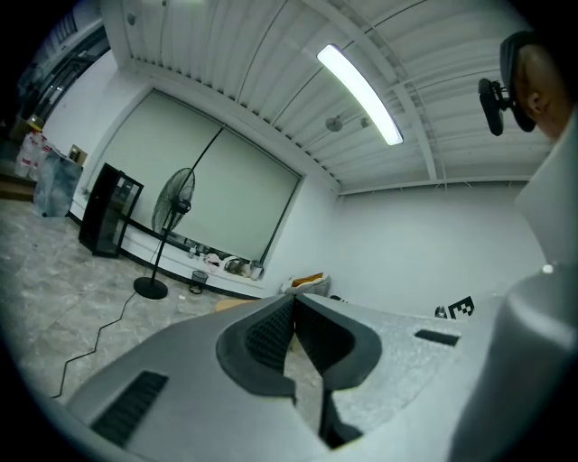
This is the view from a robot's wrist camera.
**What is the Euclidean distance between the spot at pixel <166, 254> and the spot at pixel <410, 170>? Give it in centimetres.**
~369.8 centimetres

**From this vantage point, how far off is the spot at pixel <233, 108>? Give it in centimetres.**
Around 162.2 centimetres.

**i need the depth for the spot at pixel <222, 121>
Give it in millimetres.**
Around 1742 millimetres.

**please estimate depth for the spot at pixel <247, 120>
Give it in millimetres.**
It's roughly 1765 millimetres from the lens.

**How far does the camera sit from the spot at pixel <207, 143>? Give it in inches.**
I'd say 67.7 inches.

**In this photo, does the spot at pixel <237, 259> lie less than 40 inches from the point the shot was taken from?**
no

